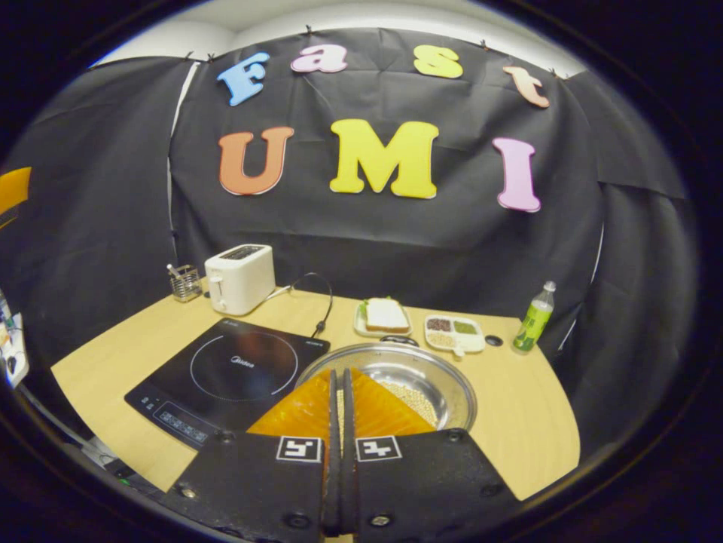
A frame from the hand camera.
Give me the depth of the flat black induction cooktop located at column 228, row 369. Measure in cm.
Answer:
Maybe 33.7 cm.
From where this photo was taken, how far away is the round stainless-steel pot located at column 413, row 377? Measure in cm.
Answer:
Somewhere near 40.2 cm.
Estimate the distance between the camera and point column 183, row 363. Measure in cm.
Answer:
Point column 183, row 363 sits about 31.5 cm away.
Which is at less depth: point column 340, row 122 or point column 155, row 402?
Answer:
Point column 155, row 402 is nearer.
Determine the distance from the flat black induction cooktop located at column 228, row 369 to the round stainless-steel pot located at column 413, row 377. Measure in cm.
Answer:
I'd say 33.2 cm.
